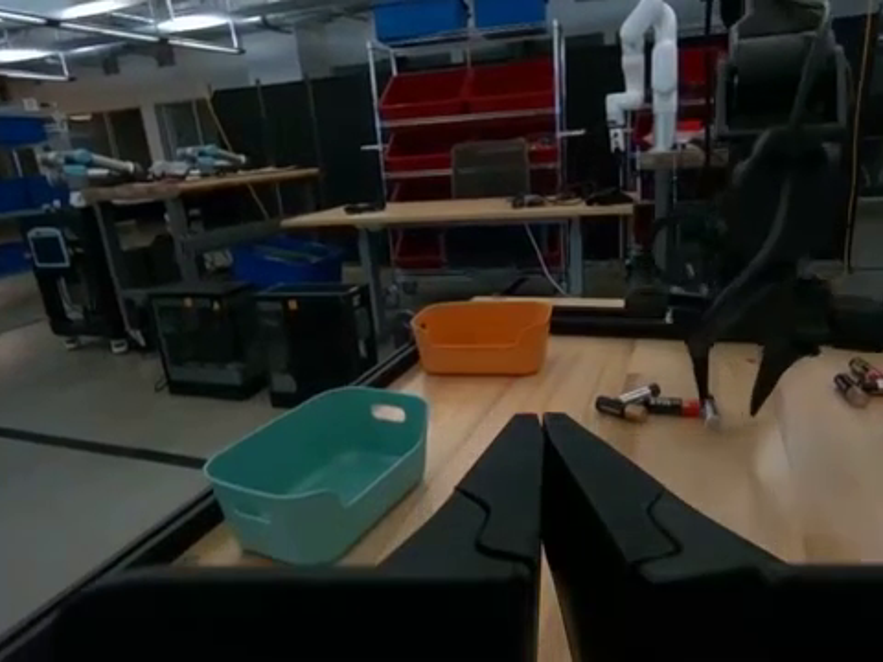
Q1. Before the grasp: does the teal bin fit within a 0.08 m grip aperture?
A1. No

